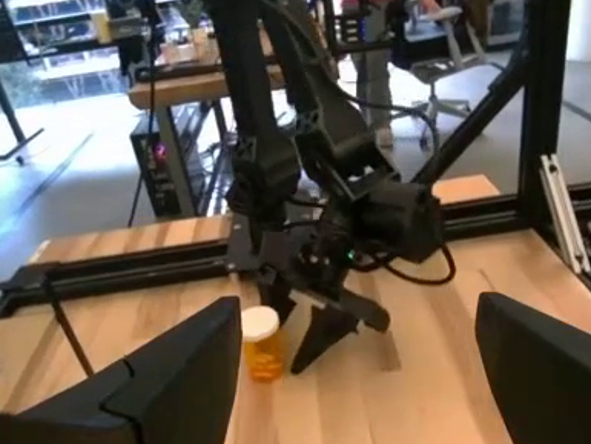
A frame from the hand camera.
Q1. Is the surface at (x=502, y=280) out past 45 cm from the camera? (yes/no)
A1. Yes.

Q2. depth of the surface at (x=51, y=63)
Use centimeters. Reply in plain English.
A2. From the viewpoint of this photo, the surface at (x=51, y=63) is 424.4 cm away.

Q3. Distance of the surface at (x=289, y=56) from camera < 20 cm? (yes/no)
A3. No.

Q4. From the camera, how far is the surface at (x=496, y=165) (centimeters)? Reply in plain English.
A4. The camera is separated from the surface at (x=496, y=165) by 254.6 cm.

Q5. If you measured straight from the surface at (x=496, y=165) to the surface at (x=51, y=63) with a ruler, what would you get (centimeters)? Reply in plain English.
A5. In the real scene, the surface at (x=496, y=165) and the surface at (x=51, y=63) are separated by 367.7 cm, point to point.

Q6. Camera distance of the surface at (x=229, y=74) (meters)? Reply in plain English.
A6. The camera sees the surface at (x=229, y=74) at a depth of 0.568 m.

